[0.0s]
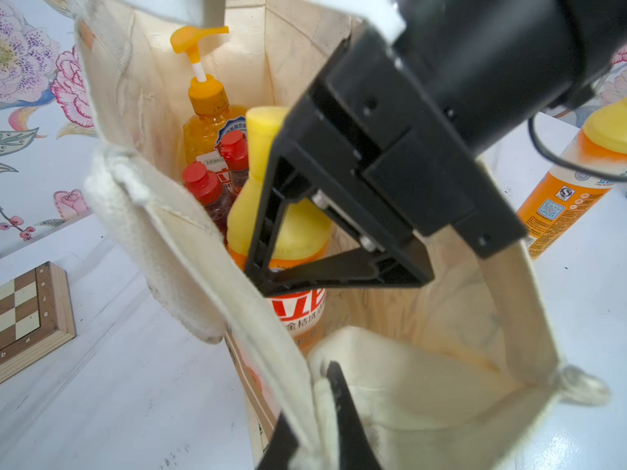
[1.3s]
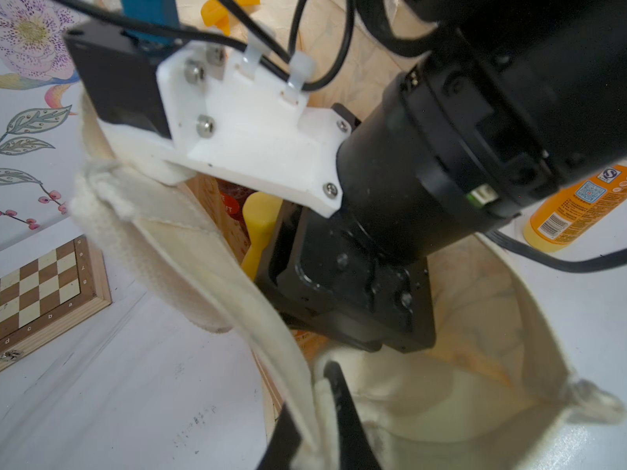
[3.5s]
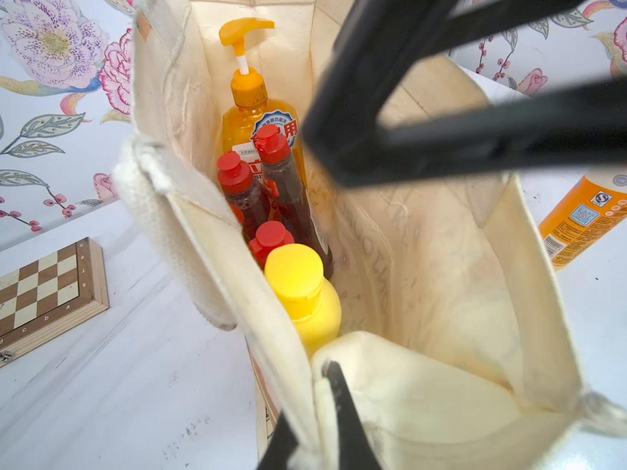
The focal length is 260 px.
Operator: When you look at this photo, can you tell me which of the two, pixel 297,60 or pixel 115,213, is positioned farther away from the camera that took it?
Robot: pixel 115,213
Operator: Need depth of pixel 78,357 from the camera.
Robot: 36 cm
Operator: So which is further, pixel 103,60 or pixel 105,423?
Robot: pixel 103,60
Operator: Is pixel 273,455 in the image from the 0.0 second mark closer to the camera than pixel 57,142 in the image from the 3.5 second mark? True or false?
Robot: true
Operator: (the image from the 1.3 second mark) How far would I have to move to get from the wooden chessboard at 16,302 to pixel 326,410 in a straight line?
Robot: 52 cm
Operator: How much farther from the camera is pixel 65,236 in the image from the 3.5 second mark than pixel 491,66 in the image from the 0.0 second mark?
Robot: 42 cm
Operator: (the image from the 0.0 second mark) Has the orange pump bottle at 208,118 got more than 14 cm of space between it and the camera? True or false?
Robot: true
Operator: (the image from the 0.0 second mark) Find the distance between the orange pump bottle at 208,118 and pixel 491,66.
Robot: 26 cm
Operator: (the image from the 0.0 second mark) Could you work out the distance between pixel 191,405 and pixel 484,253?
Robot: 35 cm
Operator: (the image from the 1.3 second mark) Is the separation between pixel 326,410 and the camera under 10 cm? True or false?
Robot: true
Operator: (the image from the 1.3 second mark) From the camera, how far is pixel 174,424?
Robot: 31 cm
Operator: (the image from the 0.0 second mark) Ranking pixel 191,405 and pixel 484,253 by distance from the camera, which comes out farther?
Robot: pixel 191,405
